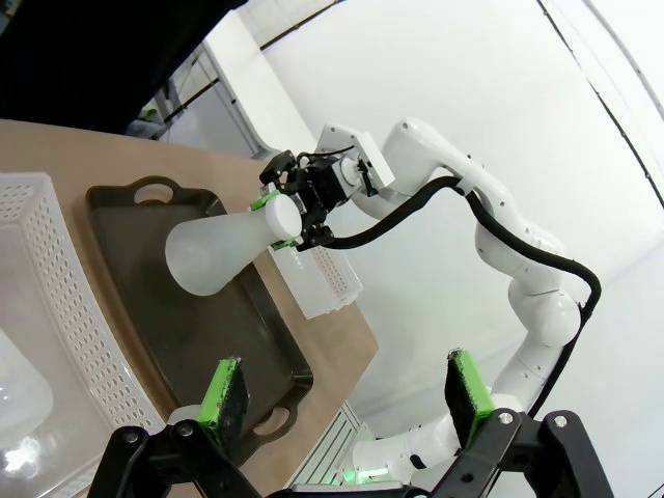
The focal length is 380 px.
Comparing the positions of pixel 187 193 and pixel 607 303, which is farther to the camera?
pixel 607 303

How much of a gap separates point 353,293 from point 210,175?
1.322 feet

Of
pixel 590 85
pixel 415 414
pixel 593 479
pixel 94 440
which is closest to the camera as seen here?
pixel 593 479

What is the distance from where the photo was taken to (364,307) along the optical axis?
1.722m

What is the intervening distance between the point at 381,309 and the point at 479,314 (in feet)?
1.481

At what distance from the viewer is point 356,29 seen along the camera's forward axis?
4.823 ft

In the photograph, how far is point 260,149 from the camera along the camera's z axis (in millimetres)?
1168

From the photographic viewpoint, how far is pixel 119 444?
0.285ft

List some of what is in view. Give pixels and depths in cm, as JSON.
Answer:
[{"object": "tray", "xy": [156, 311], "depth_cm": 43.3}]

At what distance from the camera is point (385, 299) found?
5.537ft

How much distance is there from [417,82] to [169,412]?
1.498 meters

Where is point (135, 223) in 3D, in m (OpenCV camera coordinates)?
(-0.268, -0.042, 0.469)

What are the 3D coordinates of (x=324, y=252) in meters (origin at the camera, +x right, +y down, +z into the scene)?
(-0.016, -0.004, 0.928)

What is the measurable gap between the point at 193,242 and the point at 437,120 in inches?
51.44

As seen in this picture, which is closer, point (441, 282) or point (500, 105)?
point (500, 105)

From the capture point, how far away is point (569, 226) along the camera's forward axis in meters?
1.365

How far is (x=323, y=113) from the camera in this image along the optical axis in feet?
5.188

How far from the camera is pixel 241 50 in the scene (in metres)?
1.319
